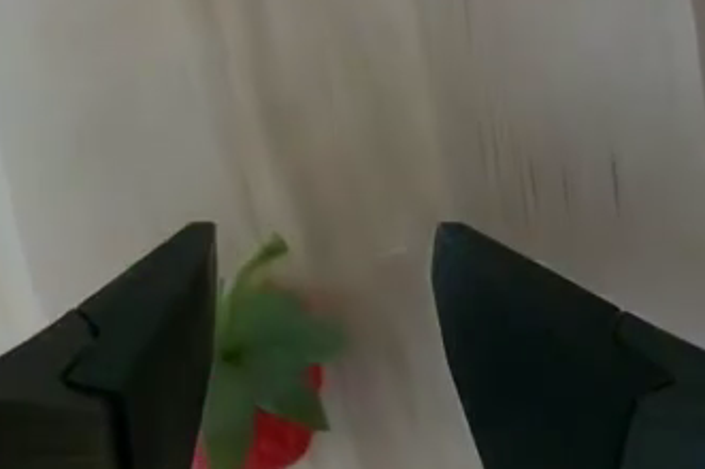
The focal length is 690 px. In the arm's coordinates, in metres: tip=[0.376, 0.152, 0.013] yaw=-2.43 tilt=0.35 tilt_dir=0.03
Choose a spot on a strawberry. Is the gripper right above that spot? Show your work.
Strawberry: pixel (260, 386)
Where the gripper would land: (363, 222)
Offset right in the image ≈ -0.016 m
Offset up in the image ≈ -0.030 m
Image right, in the arm's axes = (cos(yaw), sin(yaw)) = (cos(-2.43), sin(-2.43)) = (-0.757, -0.653)
Image up, in the arm's axes = (-sin(yaw), cos(yaw)) = (0.653, -0.757)
Move = offset right × image right + offset up × image up = -0.016 × (-0.757, -0.653) + (-0.030) × (0.653, -0.757) = (-0.007, 0.033) m
Target = tip + move = (0.376, 0.152) + (-0.007, 0.033) = (0.369, 0.185) m
Length of the move = √((-0.007)² + 0.033²) = 0.034 m
Lined up (within 0.02 m)? 0.034 ≥ 0.02, so no
